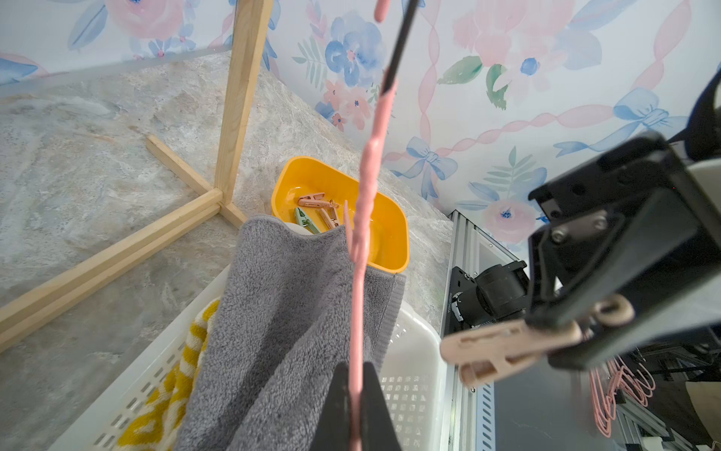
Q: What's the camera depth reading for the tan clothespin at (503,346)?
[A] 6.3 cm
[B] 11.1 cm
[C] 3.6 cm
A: B
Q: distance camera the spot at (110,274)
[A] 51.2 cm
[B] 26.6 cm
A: B
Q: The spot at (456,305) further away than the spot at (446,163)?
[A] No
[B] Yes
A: A
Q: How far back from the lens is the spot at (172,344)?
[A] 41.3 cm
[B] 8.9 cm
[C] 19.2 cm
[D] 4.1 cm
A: C
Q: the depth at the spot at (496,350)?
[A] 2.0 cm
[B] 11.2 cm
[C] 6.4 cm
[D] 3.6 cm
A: B
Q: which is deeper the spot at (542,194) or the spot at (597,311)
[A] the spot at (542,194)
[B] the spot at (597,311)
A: A
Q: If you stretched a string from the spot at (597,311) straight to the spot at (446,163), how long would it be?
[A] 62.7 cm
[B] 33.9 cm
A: A
